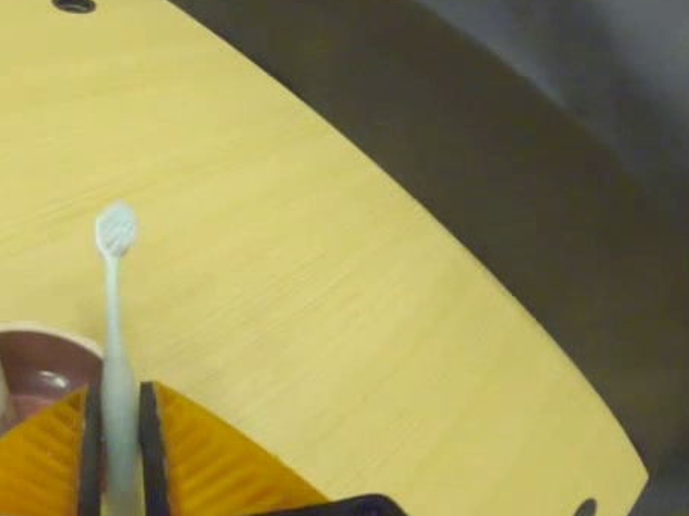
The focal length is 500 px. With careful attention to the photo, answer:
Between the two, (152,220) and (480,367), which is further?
(480,367)

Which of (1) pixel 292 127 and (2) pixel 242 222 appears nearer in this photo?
(2) pixel 242 222

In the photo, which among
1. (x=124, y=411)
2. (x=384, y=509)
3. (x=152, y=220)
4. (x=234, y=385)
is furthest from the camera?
(x=152, y=220)

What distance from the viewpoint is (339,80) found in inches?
18.50

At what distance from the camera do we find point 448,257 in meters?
0.45

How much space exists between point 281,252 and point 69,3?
0.45 metres

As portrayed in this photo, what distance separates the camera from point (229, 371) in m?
0.27

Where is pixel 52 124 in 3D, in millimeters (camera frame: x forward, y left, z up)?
(319, 221, 117)

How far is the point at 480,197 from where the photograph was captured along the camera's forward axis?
446mm

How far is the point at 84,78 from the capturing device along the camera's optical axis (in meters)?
0.37

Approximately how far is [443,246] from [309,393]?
230 millimetres

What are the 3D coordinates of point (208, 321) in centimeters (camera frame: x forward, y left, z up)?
(28.7, 7.9, -4.4)

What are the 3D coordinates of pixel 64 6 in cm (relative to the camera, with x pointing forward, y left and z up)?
(44.8, 31.2, 34.3)

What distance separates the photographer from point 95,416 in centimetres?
11.9

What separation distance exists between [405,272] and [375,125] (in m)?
0.17

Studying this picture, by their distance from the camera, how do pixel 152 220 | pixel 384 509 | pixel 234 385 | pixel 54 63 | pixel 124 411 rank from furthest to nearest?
1. pixel 54 63
2. pixel 152 220
3. pixel 234 385
4. pixel 124 411
5. pixel 384 509

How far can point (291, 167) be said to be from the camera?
0.42 m

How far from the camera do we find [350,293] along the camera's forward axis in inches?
14.04

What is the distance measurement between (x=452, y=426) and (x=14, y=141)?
399mm

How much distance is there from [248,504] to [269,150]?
0.38 meters

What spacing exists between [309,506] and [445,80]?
40.1cm

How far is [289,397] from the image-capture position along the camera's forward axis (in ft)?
0.91

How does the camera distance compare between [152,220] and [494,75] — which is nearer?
[152,220]
